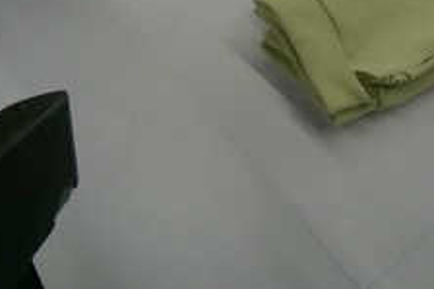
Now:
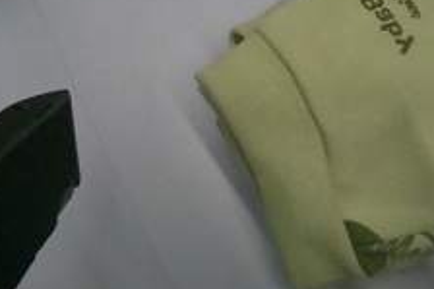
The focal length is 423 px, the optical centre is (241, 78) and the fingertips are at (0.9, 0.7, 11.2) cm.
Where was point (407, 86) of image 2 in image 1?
out of view
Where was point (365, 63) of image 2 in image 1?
out of view
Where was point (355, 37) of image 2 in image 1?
out of view
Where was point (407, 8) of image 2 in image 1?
out of view
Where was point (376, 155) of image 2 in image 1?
[366, 35]
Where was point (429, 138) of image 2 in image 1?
[395, 26]
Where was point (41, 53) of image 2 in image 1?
[123, 29]
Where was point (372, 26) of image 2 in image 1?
out of view
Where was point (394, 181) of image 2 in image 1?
[378, 50]
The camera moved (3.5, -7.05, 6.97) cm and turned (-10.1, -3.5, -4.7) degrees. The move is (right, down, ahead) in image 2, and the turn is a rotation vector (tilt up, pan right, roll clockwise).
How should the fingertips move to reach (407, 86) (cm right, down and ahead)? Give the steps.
Same point in image 1: out of view, so can't triangulate
Depth by eye ~ 12.2 cm
Right of the camera = (x - centre x) * depth / focal length = (407 - 241) * 12.2 / 423 = 4.8 cm
Down from the camera = (y - centre y) * depth / focal length = (86 - 78) * 12.2 / 423 = 0.2 cm
Offset = (right, down, depth) - fingertips = (4.8, 0.2, 12.2) - (0.9, 0.7, 11.2) = (3.9, -0.5, 1.0) cm
Between the fingers? maybe
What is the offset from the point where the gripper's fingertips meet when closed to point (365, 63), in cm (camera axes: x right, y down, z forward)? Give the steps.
Same point in image 1: out of view, so can't triangulate
Depth by eye ~ 12.1 cm
Right of the camera = (x - centre x) * depth / focal length = (365 - 241) * 12.1 / 423 = 3.5 cm
Down from the camera = (y - centre y) * depth / focal length = (63 - 78) * 12.1 / 423 = -0.4 cm
Offset = (right, down, depth) - fingertips = (3.5, -0.4, 12.1) - (0.9, 0.7, 11.2) = (2.6, -1.1, 0.9) cm
Between the fingers? maybe
